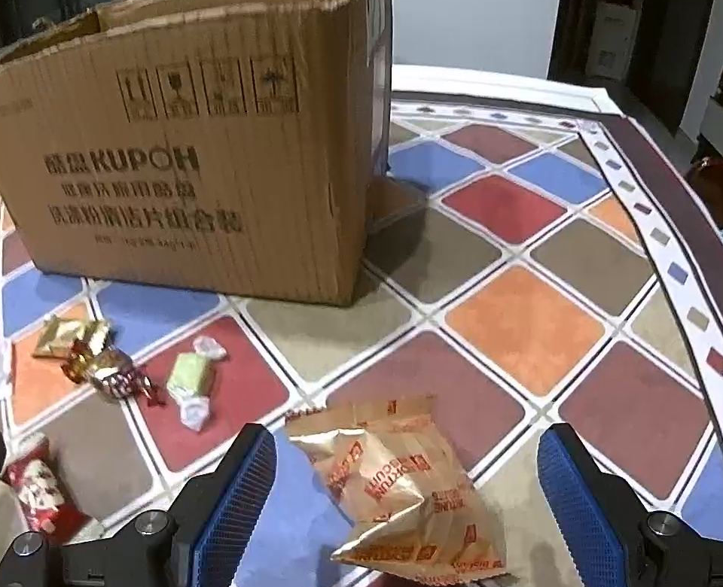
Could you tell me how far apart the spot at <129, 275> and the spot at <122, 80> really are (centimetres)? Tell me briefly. roughly 12.8cm
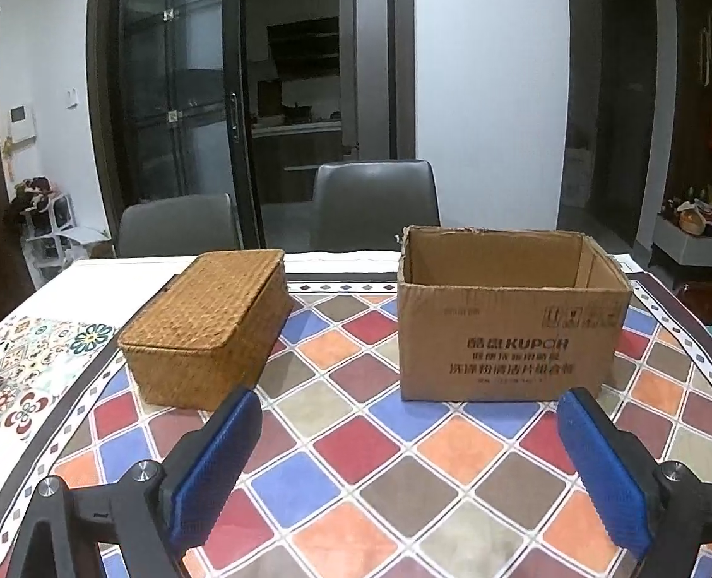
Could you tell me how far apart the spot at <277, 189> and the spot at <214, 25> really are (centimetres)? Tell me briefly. roughly 223.8cm
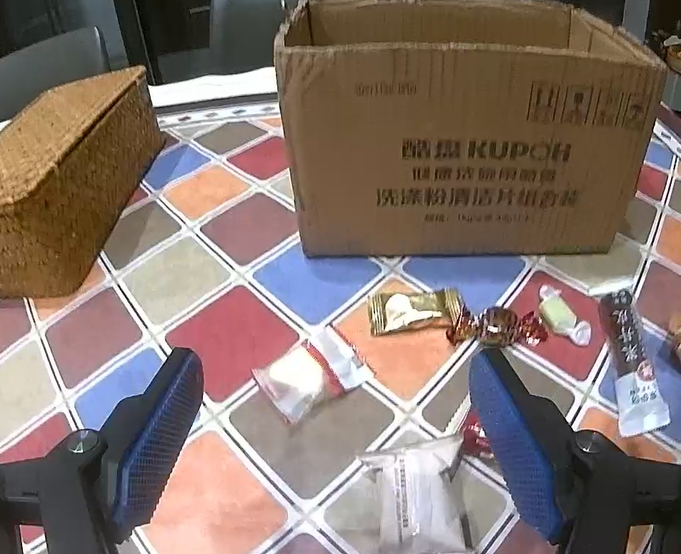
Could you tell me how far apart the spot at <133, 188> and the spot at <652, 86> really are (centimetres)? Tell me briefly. roughly 43.8cm
